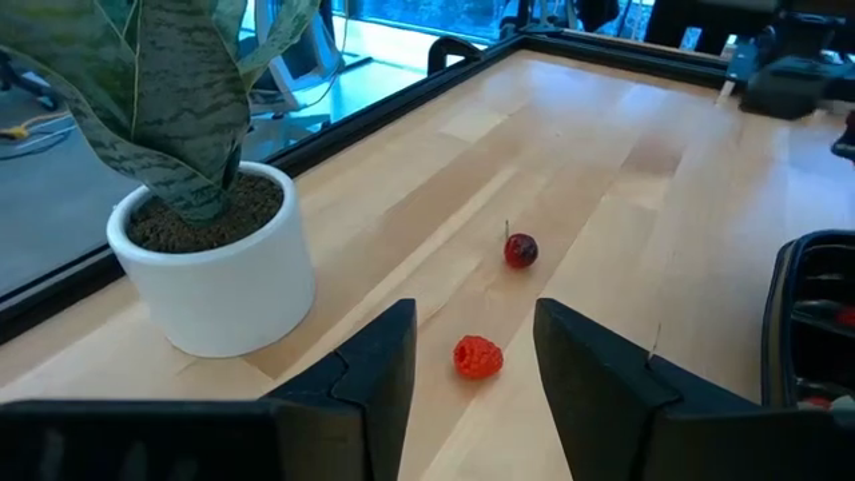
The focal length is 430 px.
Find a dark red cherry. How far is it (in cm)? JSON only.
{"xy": [520, 250], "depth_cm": 29.8}
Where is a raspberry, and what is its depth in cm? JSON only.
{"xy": [476, 357], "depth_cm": 23.0}
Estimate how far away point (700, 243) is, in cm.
33.0
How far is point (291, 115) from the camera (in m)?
1.846
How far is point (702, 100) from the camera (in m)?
0.556
